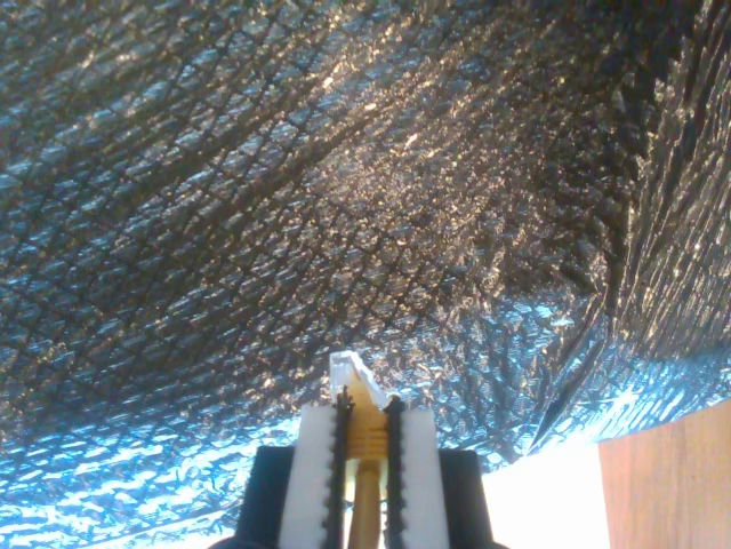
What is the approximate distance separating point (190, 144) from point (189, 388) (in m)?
0.090

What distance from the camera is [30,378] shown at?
0.844ft

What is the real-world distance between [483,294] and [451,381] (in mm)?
36

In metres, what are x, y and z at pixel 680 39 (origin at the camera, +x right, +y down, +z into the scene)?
(0.112, -0.085, 0.258)

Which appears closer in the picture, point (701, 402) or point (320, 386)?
point (320, 386)

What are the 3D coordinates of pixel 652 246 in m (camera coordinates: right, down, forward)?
(0.106, -0.010, 0.266)

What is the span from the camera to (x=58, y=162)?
0.797ft

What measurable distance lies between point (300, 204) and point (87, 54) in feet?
0.285

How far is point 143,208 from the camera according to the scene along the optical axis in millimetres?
249

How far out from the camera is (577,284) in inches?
10.44

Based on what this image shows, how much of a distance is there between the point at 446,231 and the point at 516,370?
6.2 centimetres

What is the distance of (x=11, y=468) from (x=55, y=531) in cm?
3.1

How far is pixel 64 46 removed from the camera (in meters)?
0.235

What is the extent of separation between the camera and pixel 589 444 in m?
0.289

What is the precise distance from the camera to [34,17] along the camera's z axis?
23.1 centimetres

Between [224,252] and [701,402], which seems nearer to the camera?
[224,252]

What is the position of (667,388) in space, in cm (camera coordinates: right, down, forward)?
(11.9, 4.7, 28.4)

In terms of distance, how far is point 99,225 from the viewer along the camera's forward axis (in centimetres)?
24.8

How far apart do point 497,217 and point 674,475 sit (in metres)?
1.415

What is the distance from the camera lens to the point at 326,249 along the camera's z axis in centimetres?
25.6
